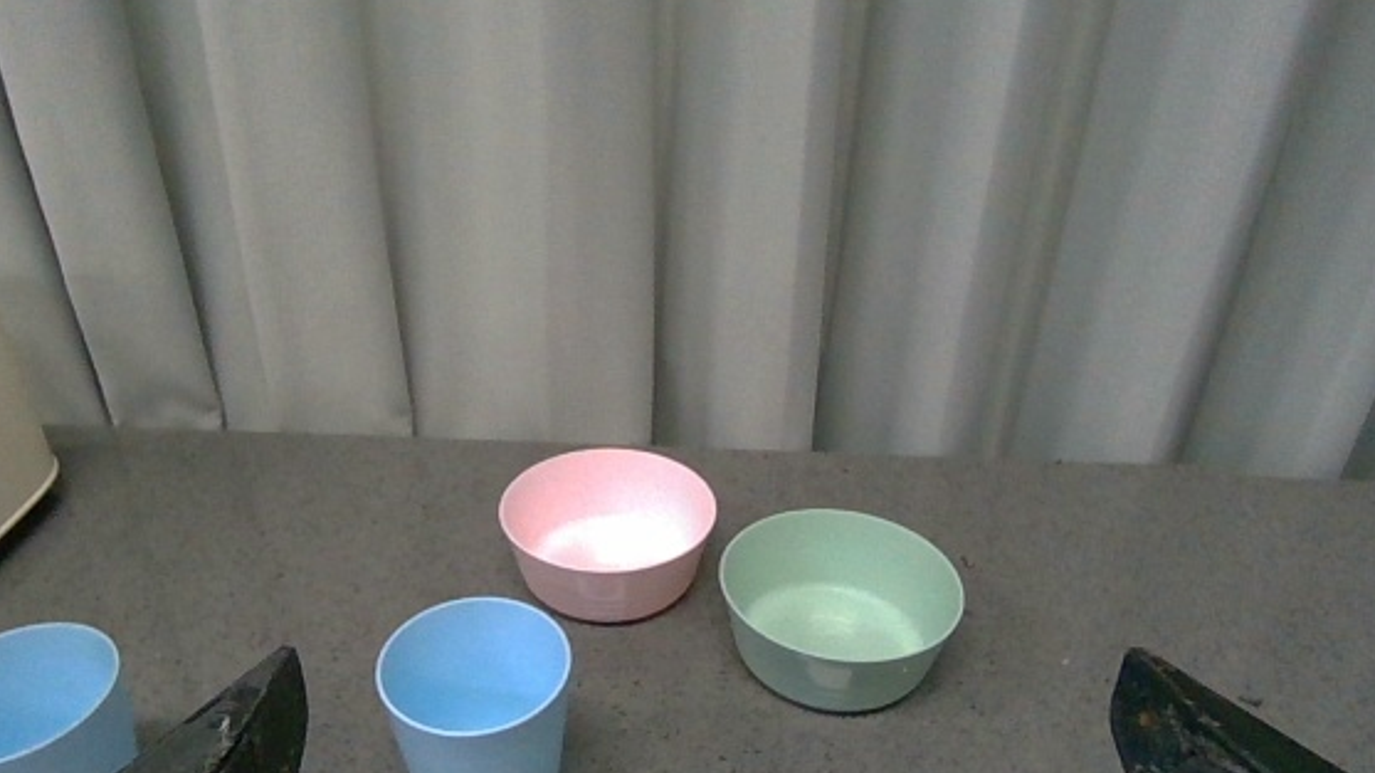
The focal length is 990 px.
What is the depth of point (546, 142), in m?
0.586
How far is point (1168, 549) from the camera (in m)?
0.591
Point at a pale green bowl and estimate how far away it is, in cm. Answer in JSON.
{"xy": [845, 603], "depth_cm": 54.1}
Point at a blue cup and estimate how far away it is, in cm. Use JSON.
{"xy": [472, 675], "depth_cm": 43.8}
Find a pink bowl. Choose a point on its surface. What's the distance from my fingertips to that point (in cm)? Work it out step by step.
Where the fingertips would meet: pixel (685, 675), depth ≈ 10.0 cm
Pink bowl: pixel (603, 527), depth ≈ 60.7 cm
Forward = object depth - fingertip depth = 60.7 - 10.0 = 50.7 cm
Right of the fingertips ≈ -1.1 cm
Down from the fingertips ≈ 2.3 cm
Total distance = sqrt(forward^2 + right^2 + down^2) = sqrt(50.7^2 + (-1.1)^2 + 2.3^2) = 50.8 cm
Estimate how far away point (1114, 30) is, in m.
0.582
